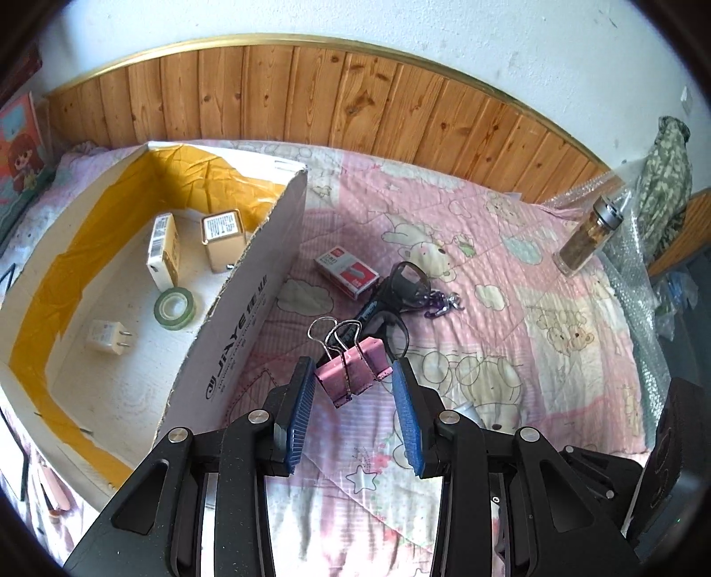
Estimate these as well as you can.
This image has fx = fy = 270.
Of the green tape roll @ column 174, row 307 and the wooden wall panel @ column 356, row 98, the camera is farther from the wooden wall panel.
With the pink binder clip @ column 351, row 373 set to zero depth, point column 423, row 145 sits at three hundred seventy-two millimetres.
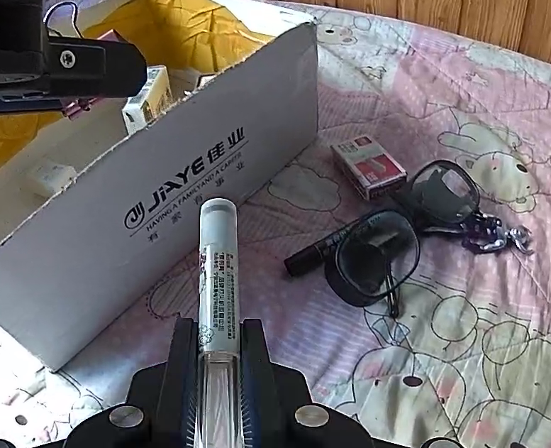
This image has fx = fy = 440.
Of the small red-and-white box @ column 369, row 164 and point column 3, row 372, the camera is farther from the small red-and-white box @ column 369, row 164.
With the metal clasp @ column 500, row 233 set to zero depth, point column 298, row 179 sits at sixty-one millimetres.
